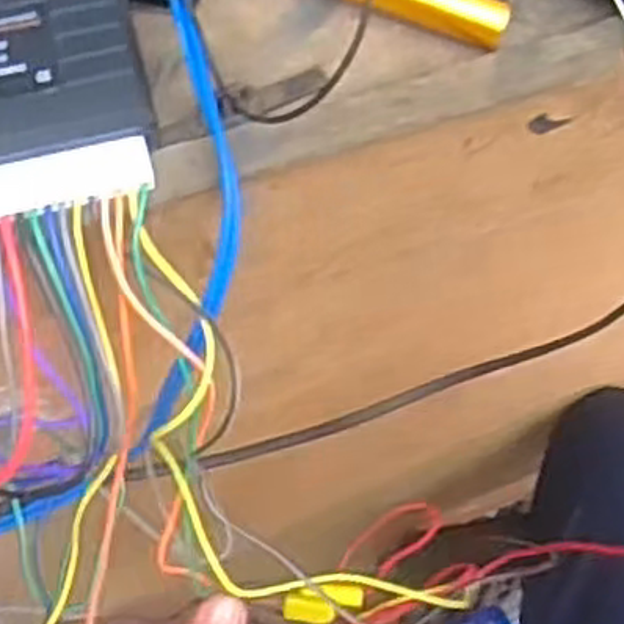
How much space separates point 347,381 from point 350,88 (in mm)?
205

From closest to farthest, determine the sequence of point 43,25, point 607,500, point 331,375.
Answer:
point 43,25, point 331,375, point 607,500

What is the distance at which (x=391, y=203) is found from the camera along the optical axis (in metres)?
0.354

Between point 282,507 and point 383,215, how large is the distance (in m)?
0.317

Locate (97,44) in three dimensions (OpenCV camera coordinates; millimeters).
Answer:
(-61, -77, 292)

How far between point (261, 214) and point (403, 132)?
0.168 feet

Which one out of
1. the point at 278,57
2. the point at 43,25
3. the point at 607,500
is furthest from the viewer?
the point at 607,500

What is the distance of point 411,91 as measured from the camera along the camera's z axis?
0.319 meters

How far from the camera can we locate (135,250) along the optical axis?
297 mm

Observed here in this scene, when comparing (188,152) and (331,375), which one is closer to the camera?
(188,152)

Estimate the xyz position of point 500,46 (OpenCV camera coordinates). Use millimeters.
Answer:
(62, -87, 332)

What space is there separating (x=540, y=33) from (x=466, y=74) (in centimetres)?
3.4

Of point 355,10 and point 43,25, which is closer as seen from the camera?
point 43,25

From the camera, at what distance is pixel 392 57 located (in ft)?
1.078

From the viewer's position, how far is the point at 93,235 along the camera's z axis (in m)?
0.294

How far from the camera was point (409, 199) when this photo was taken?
35.7 cm

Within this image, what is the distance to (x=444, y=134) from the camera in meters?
0.326

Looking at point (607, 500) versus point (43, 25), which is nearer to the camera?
point (43, 25)

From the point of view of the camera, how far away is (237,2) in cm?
34.3

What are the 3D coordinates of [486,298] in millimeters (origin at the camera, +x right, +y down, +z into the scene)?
(79, -7, 467)

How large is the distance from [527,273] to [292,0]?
6.94 inches

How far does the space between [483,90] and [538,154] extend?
52 mm

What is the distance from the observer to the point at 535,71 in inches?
12.81
